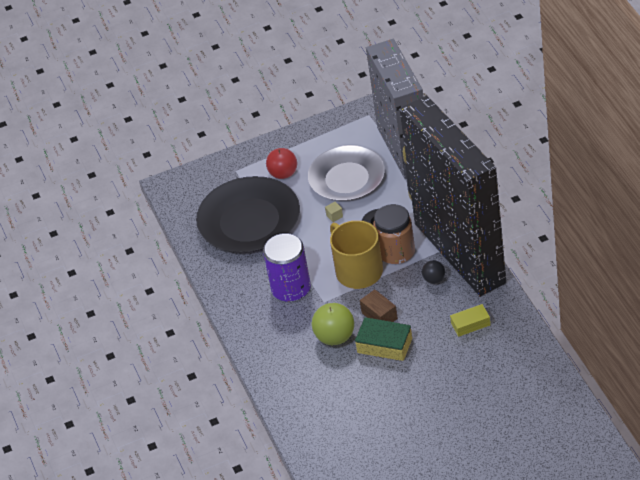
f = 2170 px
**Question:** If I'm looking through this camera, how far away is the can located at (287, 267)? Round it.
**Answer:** 388 centimetres

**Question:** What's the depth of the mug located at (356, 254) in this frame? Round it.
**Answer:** 389 centimetres

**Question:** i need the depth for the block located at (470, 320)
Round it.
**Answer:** 384 centimetres

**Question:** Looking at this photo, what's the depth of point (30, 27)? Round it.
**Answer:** 606 centimetres

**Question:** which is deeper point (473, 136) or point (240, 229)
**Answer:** point (473, 136)

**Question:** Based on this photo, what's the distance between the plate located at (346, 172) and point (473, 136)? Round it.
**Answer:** 143 centimetres

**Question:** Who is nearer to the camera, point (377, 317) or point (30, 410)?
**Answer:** point (377, 317)

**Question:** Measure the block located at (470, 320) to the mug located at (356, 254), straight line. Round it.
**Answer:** 24 centimetres

